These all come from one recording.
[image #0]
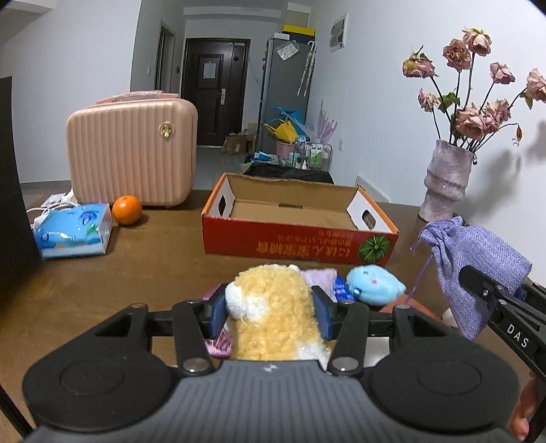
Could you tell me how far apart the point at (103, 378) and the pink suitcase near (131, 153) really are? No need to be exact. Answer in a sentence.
I'd say 52 centimeters.
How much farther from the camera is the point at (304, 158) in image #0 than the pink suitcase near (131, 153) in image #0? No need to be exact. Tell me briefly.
163 centimeters more distance.
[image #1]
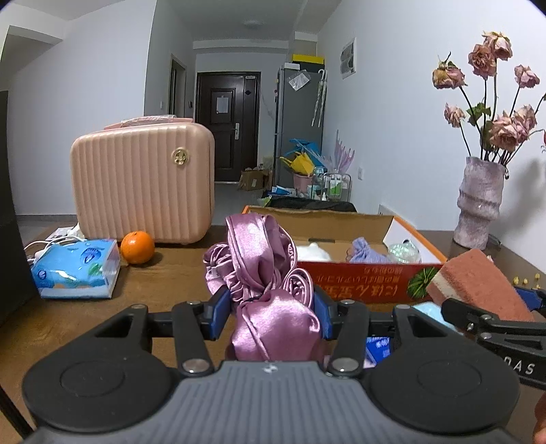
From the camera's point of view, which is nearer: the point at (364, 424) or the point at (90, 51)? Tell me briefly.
The point at (364, 424), it seems.
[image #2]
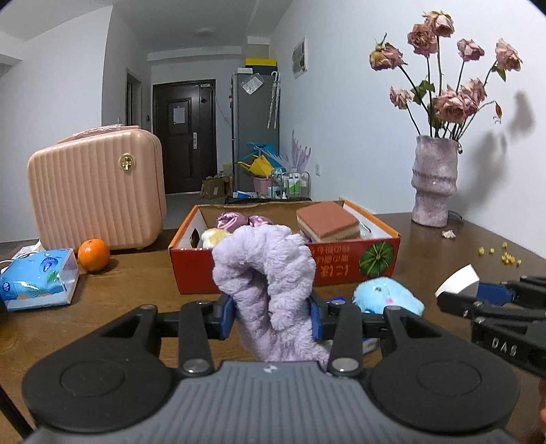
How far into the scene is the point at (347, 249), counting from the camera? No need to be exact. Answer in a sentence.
That's 34 centimeters.
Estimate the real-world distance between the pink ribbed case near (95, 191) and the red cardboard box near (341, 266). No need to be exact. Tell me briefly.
45 centimeters or so.
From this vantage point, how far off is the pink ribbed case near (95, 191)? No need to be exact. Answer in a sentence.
It's roughly 40 centimeters from the lens.
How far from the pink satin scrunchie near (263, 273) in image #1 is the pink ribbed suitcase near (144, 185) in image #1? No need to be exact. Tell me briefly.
Close to 38 centimeters.
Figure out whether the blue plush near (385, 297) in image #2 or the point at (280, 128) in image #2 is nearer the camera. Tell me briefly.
The blue plush near (385, 297) in image #2, I think.
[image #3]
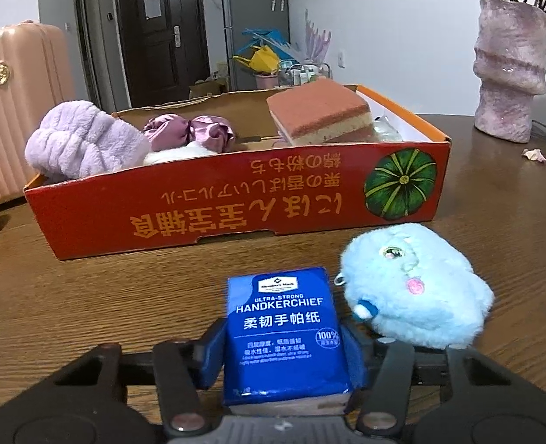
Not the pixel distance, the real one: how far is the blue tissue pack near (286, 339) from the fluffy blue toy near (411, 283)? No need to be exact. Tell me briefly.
approx 7 centimeters
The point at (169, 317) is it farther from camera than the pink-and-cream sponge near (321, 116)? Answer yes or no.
no
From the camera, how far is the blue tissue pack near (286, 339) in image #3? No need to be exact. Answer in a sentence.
That's 13 centimeters.
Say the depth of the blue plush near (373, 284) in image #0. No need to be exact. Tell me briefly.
About 33 centimeters from the camera.
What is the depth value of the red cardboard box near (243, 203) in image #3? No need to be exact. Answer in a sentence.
I'd estimate 23 centimeters.
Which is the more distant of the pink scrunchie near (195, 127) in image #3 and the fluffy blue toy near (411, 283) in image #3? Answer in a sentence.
It would be the pink scrunchie.
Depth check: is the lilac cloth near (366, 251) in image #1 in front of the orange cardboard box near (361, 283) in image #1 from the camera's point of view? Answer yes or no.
no
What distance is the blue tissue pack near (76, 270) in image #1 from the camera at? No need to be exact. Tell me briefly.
29 centimeters, roughly.
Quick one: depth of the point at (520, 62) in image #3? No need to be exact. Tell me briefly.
Looks like 35 centimeters.
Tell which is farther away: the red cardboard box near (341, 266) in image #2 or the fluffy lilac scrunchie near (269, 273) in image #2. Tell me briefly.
The red cardboard box, I'd say.
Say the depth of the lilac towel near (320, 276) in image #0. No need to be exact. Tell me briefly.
Approximately 27 centimeters.
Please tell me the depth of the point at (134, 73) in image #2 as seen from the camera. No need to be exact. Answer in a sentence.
I'd say 292 centimeters.
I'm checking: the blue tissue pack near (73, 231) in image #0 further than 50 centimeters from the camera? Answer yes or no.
no
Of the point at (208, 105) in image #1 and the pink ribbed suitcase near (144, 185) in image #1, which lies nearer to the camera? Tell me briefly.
Going with the pink ribbed suitcase near (144, 185) in image #1.
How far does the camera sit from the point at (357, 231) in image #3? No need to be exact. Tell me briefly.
Roughly 25 centimeters from the viewpoint.
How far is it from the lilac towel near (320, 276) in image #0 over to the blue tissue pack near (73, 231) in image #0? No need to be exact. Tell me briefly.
40 centimeters
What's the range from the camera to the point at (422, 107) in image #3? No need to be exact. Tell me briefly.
Around 104 centimeters.
